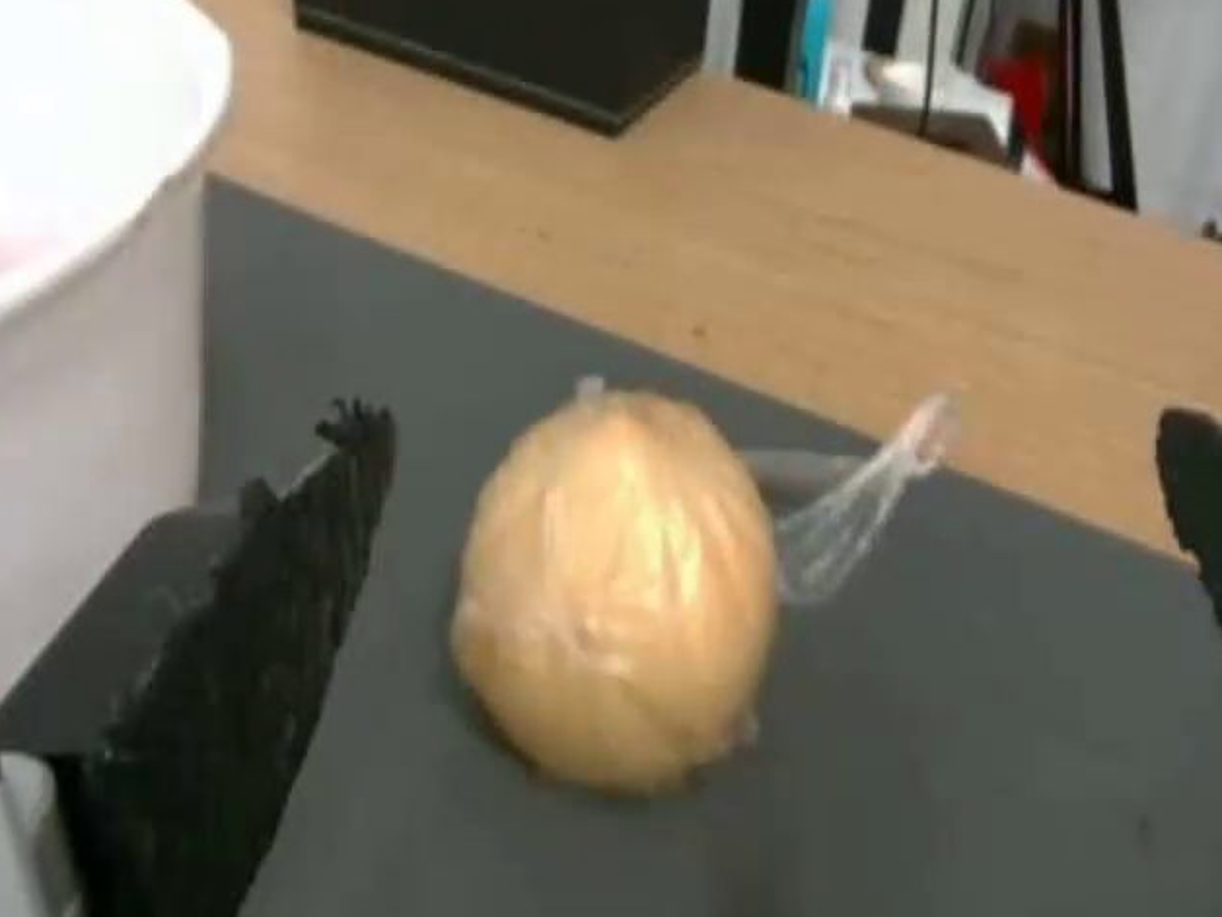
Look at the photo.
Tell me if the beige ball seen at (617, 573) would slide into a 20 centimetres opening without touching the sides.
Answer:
yep
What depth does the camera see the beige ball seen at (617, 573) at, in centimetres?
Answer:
20
